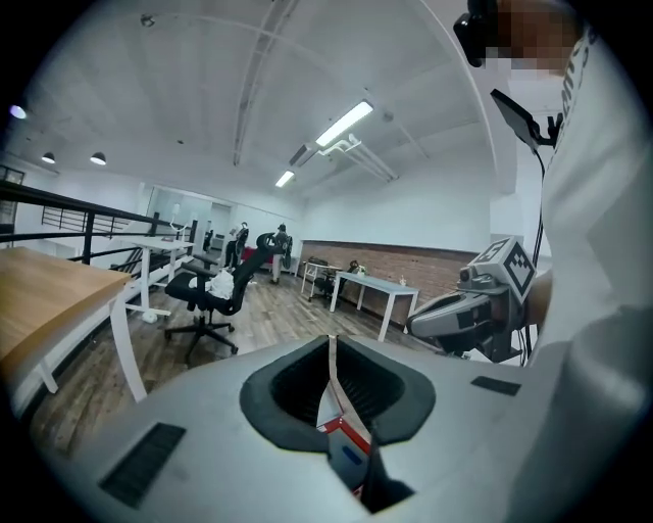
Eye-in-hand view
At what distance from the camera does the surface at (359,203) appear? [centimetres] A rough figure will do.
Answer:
Its depth is about 345 centimetres.
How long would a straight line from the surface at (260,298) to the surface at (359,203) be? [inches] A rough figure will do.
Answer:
I'd say 115 inches.
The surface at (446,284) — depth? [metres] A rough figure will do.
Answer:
Somewhere near 1.91 metres.
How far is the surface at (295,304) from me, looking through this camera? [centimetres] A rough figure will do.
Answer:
Its depth is about 269 centimetres.
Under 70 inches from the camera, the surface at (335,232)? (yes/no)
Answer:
No
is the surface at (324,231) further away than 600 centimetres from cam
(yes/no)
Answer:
No
